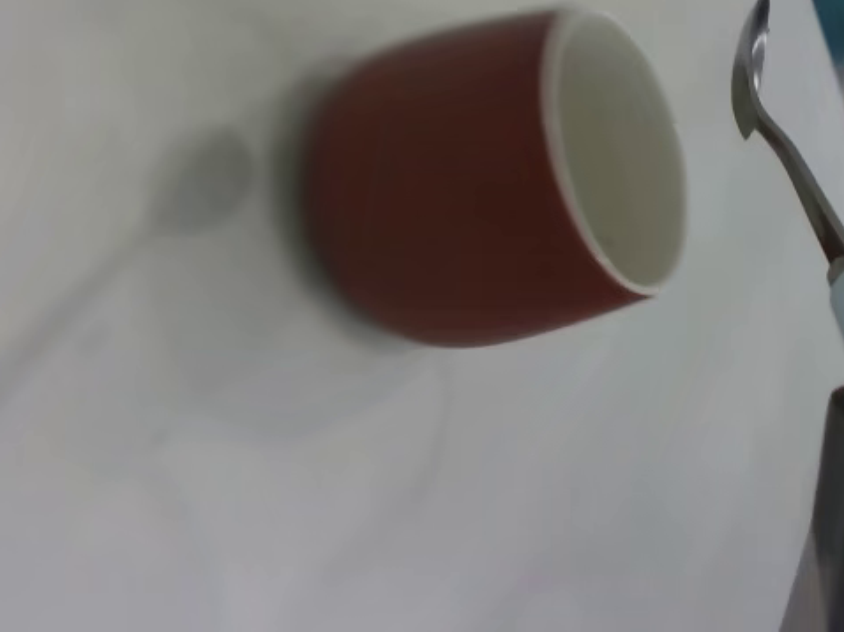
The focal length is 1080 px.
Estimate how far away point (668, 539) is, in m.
0.46
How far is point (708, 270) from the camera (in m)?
0.54
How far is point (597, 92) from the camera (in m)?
0.31
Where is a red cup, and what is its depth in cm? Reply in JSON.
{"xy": [495, 177], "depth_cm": 26.4}
